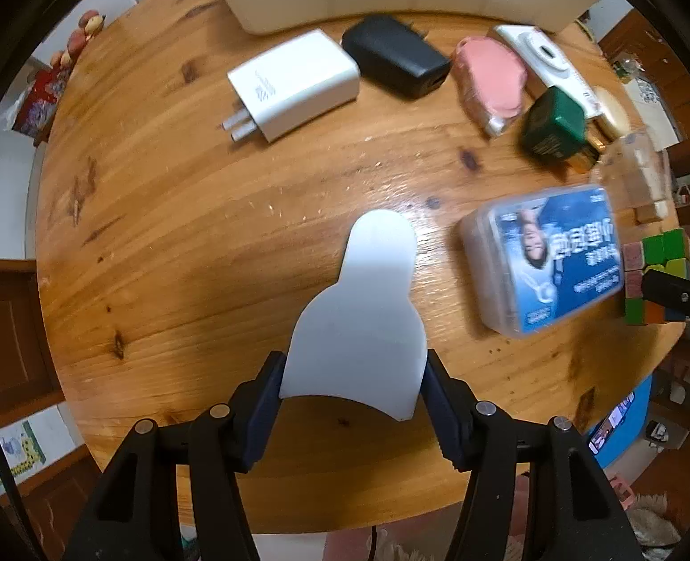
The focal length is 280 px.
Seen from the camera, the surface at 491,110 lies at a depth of one hundred ten millimetres.
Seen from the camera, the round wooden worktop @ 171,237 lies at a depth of one hundred thirty-two millimetres.
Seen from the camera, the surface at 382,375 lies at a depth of ninety-nine millimetres.
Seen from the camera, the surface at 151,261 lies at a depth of one hundred thirty-two millimetres.
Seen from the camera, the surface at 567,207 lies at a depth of ninety-two millimetres.
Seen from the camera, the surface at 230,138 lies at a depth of one hundred thirty millimetres.
